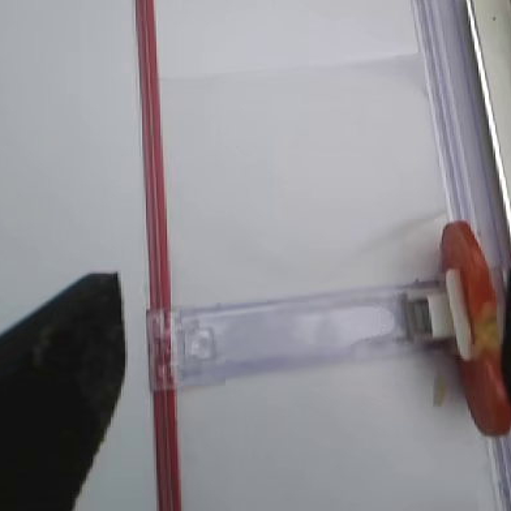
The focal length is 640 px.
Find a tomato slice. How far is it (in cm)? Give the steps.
Location: (481, 374)
Opposite edges: (459, 222), (494, 436)
Span in the image = sqrt((494 - 459)^2 + (436 - 222)^2) = 217 px
Actual span: about 9.6 cm
Depth = focal length * actual span / span in the image = 640 * 9.6 / 217 = 28.3 cm
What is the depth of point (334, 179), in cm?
35.4
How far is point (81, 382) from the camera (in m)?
0.10
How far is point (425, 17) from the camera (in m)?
0.38
